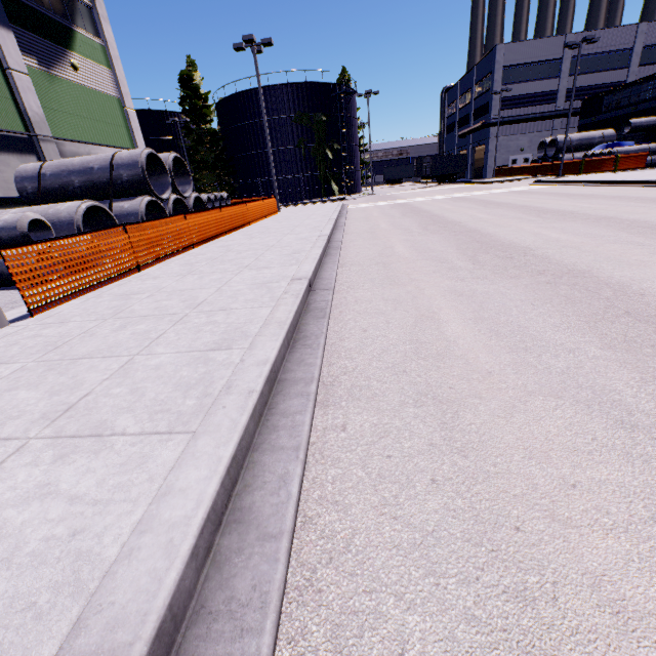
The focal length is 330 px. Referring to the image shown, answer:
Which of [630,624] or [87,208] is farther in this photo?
[87,208]

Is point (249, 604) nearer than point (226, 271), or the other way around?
point (249, 604)

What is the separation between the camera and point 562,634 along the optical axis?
4.25 ft

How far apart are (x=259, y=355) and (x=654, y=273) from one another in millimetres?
5909

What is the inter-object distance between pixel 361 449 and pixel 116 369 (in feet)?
8.41

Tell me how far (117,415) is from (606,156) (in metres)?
40.9

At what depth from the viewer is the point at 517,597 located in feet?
4.67

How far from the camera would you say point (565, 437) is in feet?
7.25

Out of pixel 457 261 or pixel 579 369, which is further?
pixel 457 261

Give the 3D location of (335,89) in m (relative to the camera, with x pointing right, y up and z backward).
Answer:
(0.90, 27.84, -38.31)

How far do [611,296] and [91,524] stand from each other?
18.8ft

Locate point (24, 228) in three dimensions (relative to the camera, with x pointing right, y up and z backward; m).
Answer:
(-8.03, 2.64, -8.66)

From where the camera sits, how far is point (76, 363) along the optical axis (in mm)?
3492

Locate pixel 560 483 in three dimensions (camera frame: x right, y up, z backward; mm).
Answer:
(1345, -900, -1900)

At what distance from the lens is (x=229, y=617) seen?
4.61ft

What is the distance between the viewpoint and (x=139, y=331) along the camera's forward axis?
13.7 feet

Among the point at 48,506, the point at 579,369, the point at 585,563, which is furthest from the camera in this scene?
the point at 579,369

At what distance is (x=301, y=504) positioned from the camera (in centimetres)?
195

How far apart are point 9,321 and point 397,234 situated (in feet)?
31.7

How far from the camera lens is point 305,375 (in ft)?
10.3

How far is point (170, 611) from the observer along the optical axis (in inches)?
52.1

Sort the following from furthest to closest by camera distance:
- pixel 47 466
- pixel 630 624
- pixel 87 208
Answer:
1. pixel 87 208
2. pixel 47 466
3. pixel 630 624

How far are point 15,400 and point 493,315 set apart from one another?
507 centimetres
